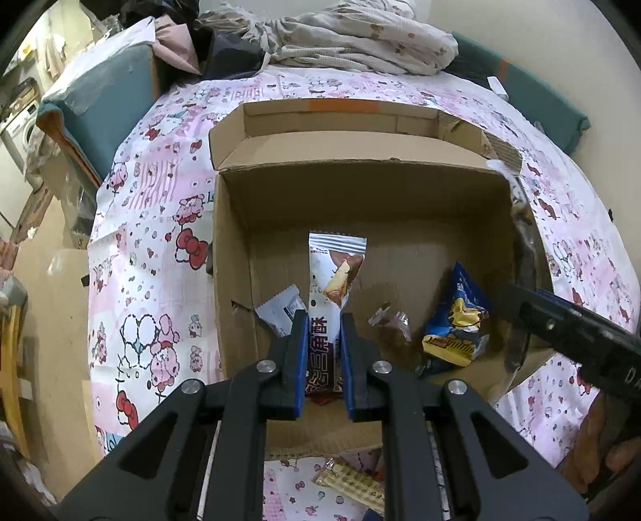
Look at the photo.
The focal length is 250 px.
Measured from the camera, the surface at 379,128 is 310 millimetres away.
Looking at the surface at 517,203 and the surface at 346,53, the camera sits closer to the surface at 517,203.
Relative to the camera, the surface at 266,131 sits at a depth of 286 millimetres.
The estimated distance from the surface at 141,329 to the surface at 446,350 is 317 millimetres.
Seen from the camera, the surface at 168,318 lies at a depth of 225 millimetres.
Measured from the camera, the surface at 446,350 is 198 millimetres away.
